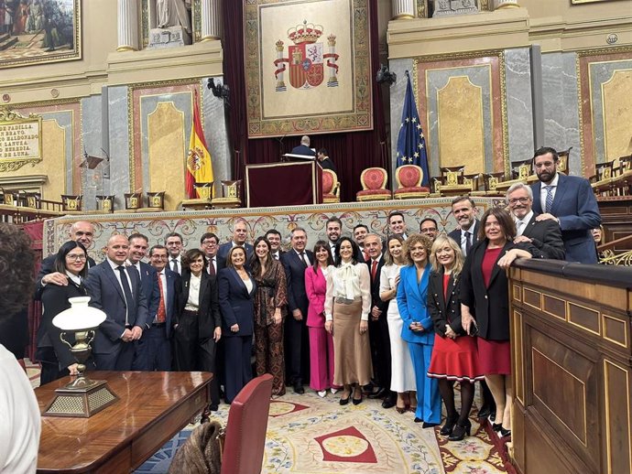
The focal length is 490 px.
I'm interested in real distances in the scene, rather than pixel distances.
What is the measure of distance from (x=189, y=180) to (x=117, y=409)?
740cm

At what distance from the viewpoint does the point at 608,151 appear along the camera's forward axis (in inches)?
340

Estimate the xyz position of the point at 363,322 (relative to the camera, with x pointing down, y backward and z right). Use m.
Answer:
(0.69, -3.98, 0.38)

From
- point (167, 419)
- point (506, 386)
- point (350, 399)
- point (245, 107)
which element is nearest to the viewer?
point (167, 419)

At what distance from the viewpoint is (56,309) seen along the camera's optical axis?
285cm

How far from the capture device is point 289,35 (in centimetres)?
959

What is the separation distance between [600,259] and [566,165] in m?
2.35

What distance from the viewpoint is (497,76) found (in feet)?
28.0

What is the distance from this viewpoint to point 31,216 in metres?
8.45

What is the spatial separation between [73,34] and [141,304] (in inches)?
386

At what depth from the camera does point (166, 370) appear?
3848 mm

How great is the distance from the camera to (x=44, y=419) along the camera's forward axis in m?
1.82

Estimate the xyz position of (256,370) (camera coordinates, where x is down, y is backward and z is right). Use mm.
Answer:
(1209, -4469, -544)

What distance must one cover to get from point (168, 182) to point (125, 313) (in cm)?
654

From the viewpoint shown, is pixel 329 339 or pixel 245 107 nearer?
pixel 329 339

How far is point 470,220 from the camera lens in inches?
159

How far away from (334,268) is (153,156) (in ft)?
21.8

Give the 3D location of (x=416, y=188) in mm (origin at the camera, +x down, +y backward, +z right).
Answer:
(-653, -6691, 1363)

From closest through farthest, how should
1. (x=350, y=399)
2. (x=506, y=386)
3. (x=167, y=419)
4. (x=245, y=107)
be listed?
1. (x=167, y=419)
2. (x=506, y=386)
3. (x=350, y=399)
4. (x=245, y=107)

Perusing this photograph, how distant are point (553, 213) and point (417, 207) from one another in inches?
95.4

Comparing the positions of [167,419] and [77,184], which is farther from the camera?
[77,184]

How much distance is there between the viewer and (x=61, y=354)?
2.75 m

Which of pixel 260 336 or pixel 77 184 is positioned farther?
pixel 77 184
